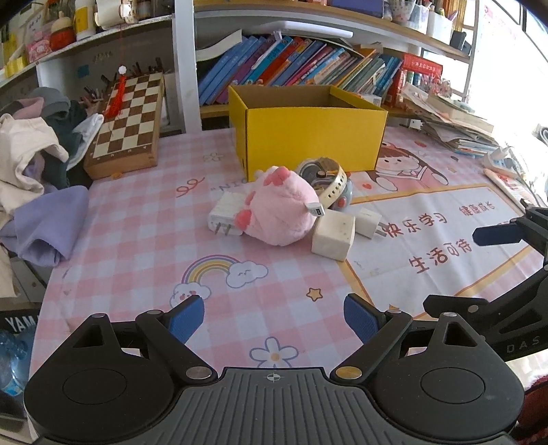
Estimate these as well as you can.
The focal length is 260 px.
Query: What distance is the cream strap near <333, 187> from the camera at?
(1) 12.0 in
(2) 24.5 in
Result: 1
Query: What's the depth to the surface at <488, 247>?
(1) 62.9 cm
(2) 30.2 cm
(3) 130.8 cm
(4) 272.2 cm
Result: 2
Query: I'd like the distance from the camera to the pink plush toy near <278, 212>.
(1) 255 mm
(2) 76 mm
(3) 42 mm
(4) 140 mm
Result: 1
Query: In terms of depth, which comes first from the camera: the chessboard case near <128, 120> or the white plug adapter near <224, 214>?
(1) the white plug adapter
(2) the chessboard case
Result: 1
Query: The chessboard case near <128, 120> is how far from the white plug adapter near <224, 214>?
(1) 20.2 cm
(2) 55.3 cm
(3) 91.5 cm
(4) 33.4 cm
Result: 4
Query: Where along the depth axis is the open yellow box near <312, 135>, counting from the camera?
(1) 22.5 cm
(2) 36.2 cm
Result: 2
